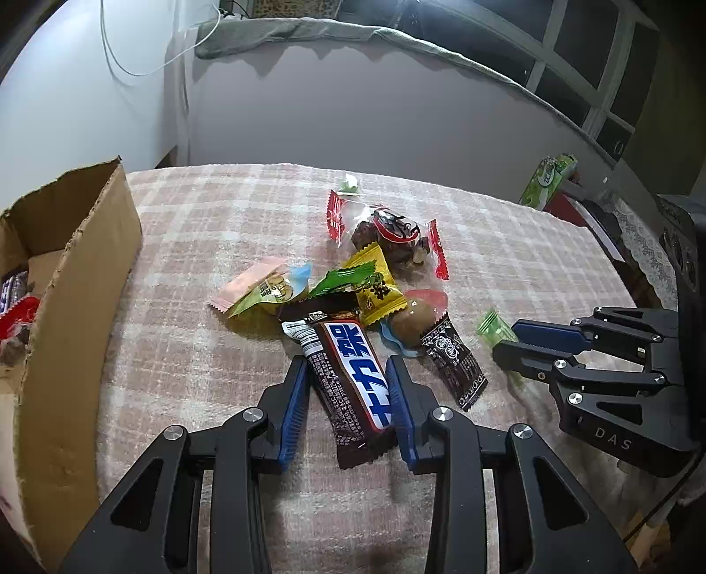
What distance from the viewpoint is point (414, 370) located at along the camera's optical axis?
0.453 ft

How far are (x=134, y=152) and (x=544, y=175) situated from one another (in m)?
1.12

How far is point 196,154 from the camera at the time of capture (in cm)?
56.6

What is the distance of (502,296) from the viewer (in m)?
0.19

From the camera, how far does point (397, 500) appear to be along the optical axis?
9.3cm

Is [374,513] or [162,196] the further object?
[162,196]

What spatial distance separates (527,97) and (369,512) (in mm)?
916

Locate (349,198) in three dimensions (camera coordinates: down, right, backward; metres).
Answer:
(-0.082, 0.001, -0.224)

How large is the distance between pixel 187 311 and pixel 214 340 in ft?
0.09

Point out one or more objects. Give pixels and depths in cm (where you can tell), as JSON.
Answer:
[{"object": "open cardboard box", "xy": [84, 274]}, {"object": "plaid cloth", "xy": [212, 212], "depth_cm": 18.5}, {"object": "brown egg", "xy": [413, 320], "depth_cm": 14.0}, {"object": "dark brown sachet", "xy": [455, 362], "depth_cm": 13.2}, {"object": "green carton", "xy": [547, 181], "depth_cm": 66.2}, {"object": "brown chocolate bar", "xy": [349, 375], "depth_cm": 10.9}]

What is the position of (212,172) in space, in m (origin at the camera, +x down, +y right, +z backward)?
(-0.115, -0.128, -0.218)

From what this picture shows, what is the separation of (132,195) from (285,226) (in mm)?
164

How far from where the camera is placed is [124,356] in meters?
0.11

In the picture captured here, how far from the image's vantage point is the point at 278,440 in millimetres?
70

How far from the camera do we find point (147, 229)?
0.16 metres

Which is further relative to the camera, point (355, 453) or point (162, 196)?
point (162, 196)

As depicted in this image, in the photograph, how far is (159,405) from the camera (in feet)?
0.32

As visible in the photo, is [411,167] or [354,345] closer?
[354,345]
